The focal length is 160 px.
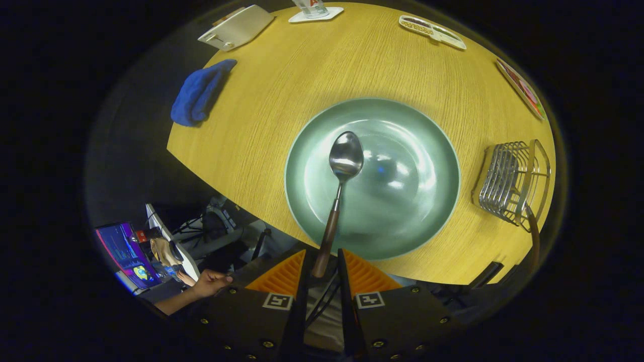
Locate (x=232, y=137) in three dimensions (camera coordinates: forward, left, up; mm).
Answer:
(254, 171, 105)

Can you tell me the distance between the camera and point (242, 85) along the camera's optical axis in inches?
9.28

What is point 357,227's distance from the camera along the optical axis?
0.20 metres

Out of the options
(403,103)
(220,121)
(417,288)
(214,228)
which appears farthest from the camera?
(214,228)

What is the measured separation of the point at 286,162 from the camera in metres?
0.19

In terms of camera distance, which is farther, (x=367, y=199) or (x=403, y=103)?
(x=367, y=199)

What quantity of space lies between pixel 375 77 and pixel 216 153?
0.32m

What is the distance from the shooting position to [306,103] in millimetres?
210

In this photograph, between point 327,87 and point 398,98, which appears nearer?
point 398,98

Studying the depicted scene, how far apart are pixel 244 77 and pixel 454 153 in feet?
1.28

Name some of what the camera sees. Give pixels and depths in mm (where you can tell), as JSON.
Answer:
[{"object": "steel spoon", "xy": [344, 159], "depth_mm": 188}, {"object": "white box", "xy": [237, 28]}, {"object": "blue cloth", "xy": [198, 95]}, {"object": "screen", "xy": [123, 253]}, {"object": "round green plate", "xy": [427, 200], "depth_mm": 172}, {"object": "small stand", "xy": [299, 18]}]

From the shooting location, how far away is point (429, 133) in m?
0.15

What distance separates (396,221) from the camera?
187 mm

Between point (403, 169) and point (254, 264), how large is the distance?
609 millimetres

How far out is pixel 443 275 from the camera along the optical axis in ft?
0.58

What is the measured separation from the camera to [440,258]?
0.586ft

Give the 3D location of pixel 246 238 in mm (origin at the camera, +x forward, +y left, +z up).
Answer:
(1119, 612, -452)
